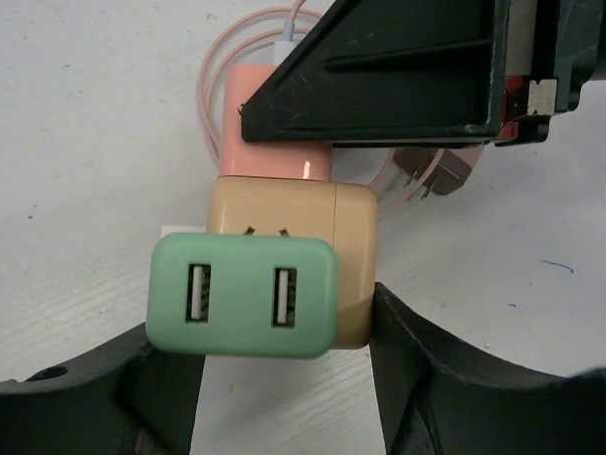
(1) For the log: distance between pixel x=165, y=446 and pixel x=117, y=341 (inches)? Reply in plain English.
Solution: Around 1.2 inches, point to point.
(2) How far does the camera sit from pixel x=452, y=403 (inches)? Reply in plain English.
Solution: Somewhere near 2.6 inches.
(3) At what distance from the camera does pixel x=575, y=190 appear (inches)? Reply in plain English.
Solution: Close to 10.3 inches.
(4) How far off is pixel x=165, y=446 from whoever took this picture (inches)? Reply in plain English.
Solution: 3.8 inches or so.
